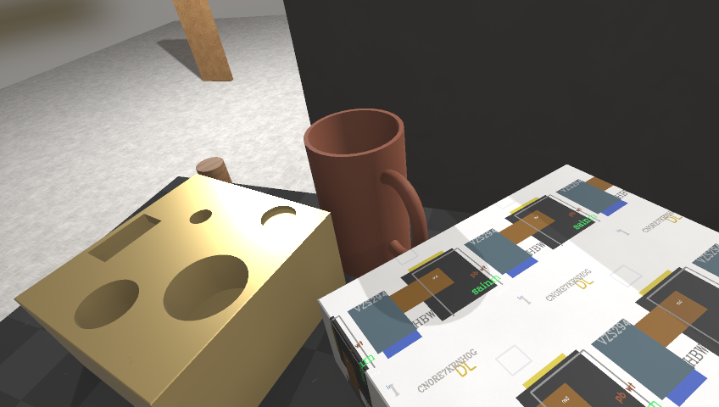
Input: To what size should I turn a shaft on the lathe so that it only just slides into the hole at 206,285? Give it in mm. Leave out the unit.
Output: 47
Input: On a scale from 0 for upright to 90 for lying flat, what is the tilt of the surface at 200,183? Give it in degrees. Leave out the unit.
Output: 90
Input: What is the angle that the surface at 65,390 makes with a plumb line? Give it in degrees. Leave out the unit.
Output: 90
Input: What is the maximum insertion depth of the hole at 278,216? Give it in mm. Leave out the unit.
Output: 3
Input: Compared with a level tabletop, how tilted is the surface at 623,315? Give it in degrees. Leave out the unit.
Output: 0
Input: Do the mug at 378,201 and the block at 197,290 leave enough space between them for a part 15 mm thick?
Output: no
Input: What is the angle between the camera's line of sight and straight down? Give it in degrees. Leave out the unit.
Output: 53
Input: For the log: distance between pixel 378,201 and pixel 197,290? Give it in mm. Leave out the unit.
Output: 129
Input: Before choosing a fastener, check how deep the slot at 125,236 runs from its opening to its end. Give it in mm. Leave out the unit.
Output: 8
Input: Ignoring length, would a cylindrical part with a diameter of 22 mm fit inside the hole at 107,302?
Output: yes
